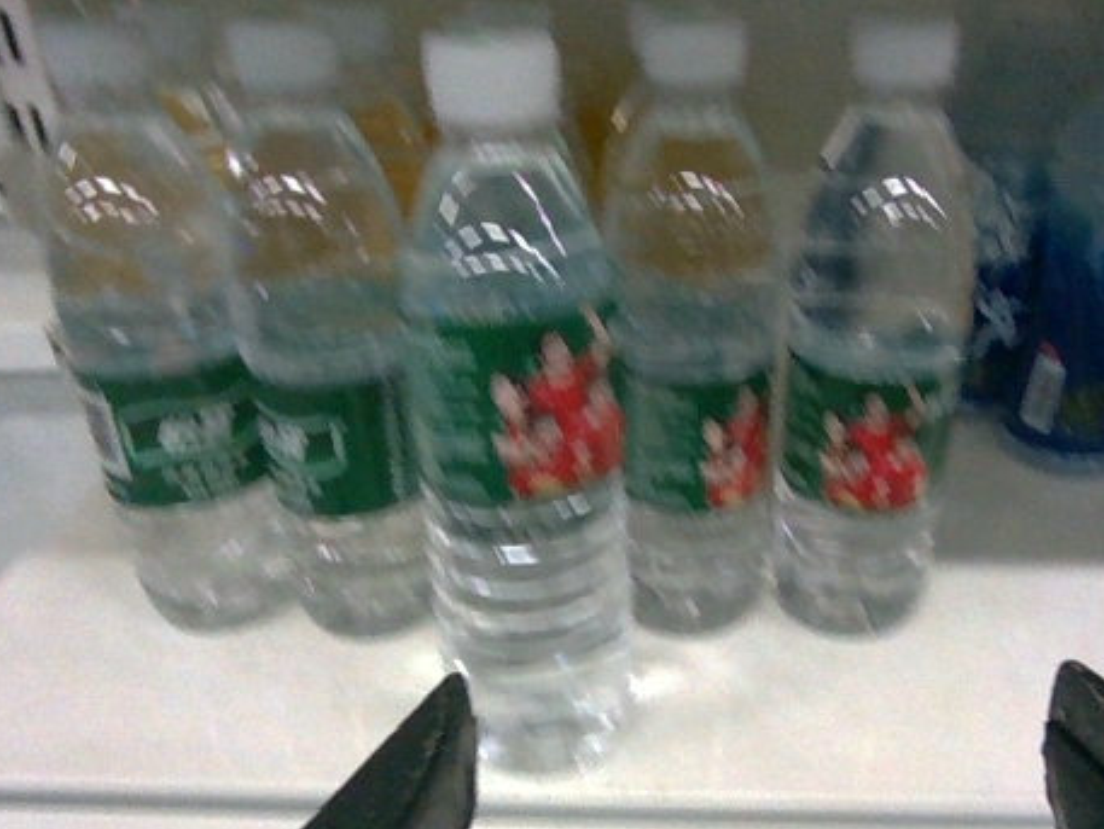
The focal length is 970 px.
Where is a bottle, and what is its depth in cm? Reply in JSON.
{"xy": [882, 274], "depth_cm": 31.6}
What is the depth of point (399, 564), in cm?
37.2
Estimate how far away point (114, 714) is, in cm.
35.4
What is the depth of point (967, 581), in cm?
42.0
